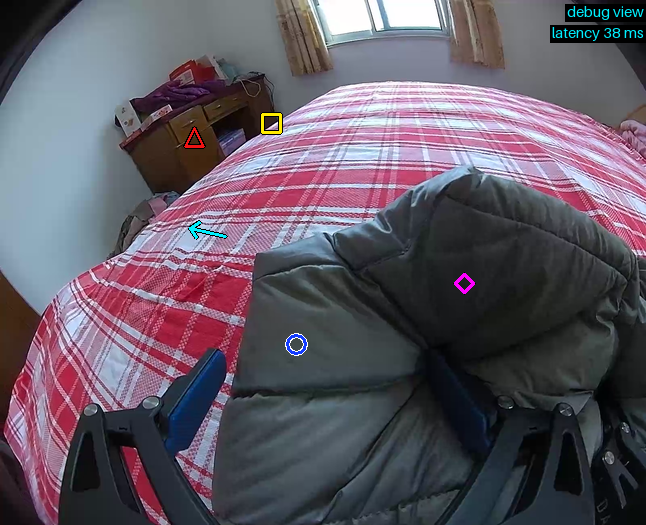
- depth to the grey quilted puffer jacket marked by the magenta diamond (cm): 8.6
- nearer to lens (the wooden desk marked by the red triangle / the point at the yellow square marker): wooden desk marked by the red triangle
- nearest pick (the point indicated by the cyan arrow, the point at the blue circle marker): point at the blue circle marker
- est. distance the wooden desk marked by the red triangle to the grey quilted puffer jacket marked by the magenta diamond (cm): 158.3
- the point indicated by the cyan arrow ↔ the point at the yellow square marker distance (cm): 199.9
